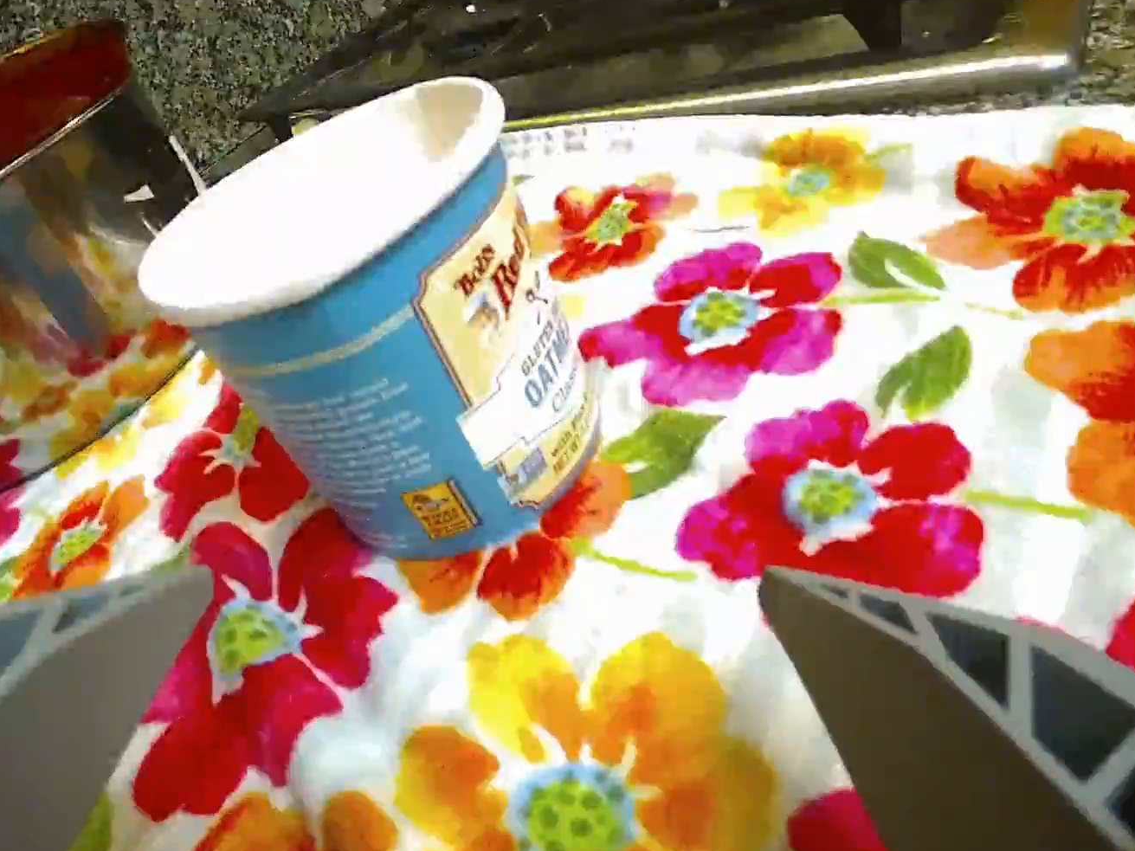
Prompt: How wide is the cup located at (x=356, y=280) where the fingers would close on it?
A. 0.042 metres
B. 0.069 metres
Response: B

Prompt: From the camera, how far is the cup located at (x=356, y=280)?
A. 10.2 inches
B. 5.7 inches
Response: B

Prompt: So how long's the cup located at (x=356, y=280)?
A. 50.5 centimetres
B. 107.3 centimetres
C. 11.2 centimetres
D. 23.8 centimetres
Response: C

